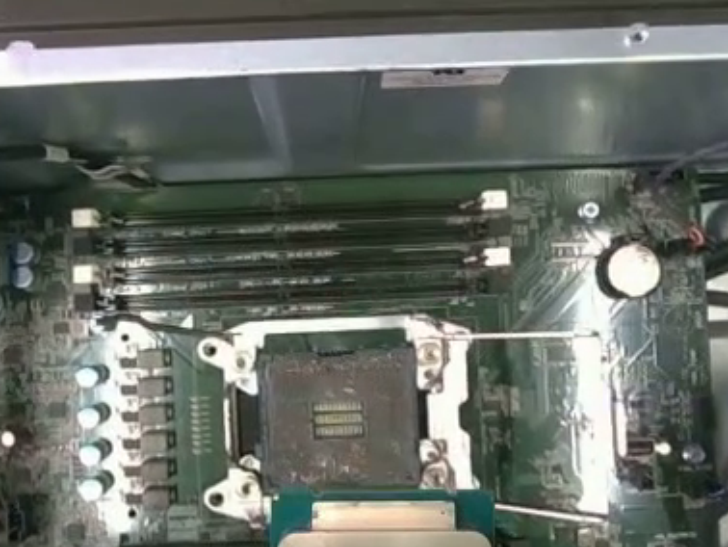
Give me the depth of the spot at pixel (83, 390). 28.3 centimetres
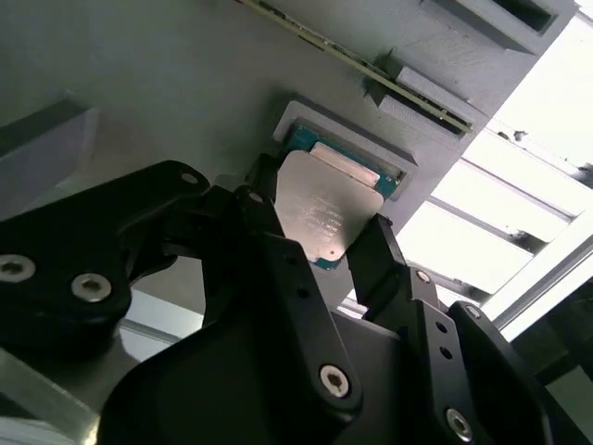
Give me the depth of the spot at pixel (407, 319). 9.8 centimetres
